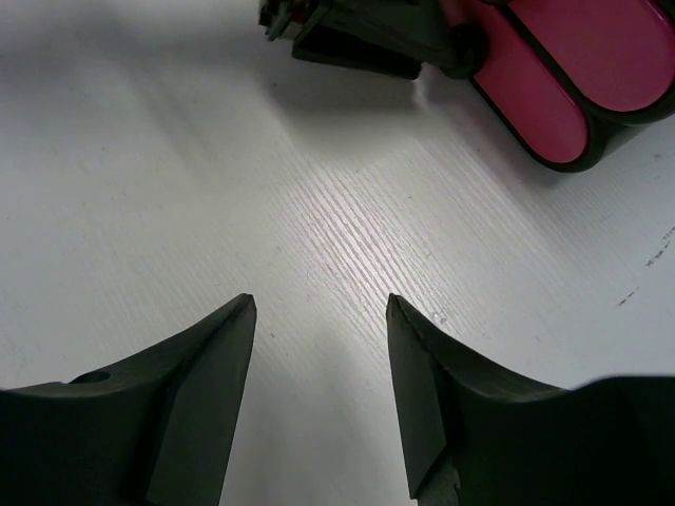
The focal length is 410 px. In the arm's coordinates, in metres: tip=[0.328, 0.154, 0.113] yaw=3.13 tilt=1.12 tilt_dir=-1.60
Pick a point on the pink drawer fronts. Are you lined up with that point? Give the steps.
Pink drawer fronts: pixel (569, 74)
Spot straight below the gripper: (322, 325)
Error right in the image ≈ 0.123 m
Error up in the image ≈ 0.119 m
Image right, in the arm's axes = (cos(yaw), sin(yaw)) = (cos(3.13), sin(3.13)) = (-1.000, 0.012)
Image up, in the arm's axes = (-sin(yaw), cos(yaw)) = (-0.012, -1.000)
Move = error right * image right + error up * image up = 0.123 * (-1.000, 0.012) + 0.119 * (-0.012, -1.000) = (-0.124, -0.118) m
Target = tip + move = (0.328, 0.154) + (-0.124, -0.118) = (0.204, 0.036) m
Distance to move = sqrt((-0.124)^2 + (-0.118)^2) = 0.171 m
Lined up (within 0.02 m)? 0.171 >= 0.02, so no
